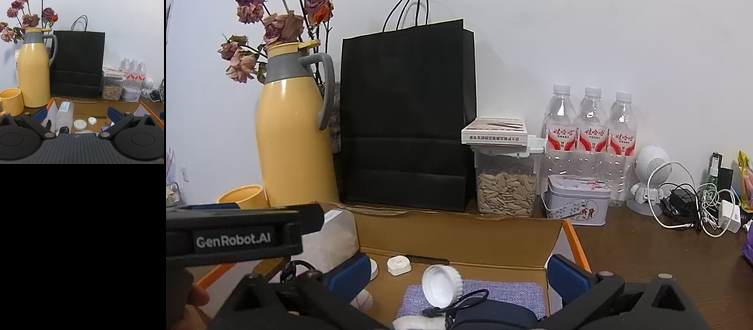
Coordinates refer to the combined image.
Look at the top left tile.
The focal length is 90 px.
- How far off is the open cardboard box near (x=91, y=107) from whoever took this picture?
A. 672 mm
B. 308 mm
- B
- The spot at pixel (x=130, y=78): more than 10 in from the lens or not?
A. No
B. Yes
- B
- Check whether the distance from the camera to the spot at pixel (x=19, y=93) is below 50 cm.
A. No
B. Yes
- B
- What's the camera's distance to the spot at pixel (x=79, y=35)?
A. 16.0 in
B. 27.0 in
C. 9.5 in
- A
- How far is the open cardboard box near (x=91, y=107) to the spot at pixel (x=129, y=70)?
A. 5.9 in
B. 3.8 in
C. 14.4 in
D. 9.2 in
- C
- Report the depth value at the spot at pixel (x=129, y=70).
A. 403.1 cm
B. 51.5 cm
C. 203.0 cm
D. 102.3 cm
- B
